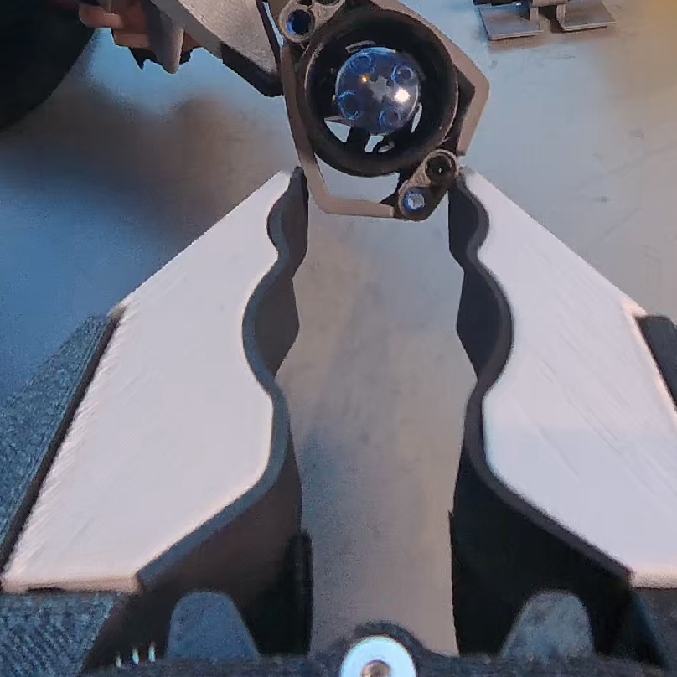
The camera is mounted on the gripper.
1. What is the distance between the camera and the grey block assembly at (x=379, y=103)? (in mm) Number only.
118
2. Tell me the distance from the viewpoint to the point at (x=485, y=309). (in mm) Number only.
102
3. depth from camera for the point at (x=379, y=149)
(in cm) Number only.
12.7
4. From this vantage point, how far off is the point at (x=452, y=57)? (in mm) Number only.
120
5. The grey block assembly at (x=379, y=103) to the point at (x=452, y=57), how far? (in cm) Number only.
1.8
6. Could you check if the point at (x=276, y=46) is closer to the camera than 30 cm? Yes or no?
yes
